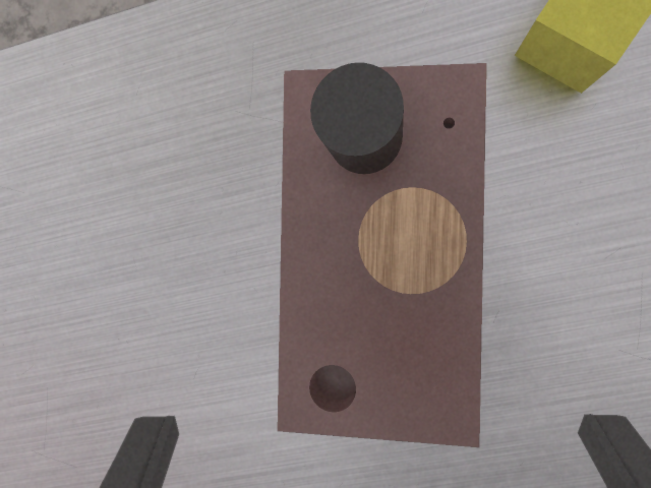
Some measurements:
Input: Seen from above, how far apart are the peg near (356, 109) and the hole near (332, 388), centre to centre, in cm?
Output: 12.2
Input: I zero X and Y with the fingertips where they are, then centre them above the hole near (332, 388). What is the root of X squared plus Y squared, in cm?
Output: 4.1
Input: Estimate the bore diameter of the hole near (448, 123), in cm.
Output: 0.5
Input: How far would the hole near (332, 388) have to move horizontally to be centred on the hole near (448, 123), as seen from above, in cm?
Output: 13.8
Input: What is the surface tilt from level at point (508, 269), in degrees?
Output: 0
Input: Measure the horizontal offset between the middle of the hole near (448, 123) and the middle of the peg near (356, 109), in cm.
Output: 3.9
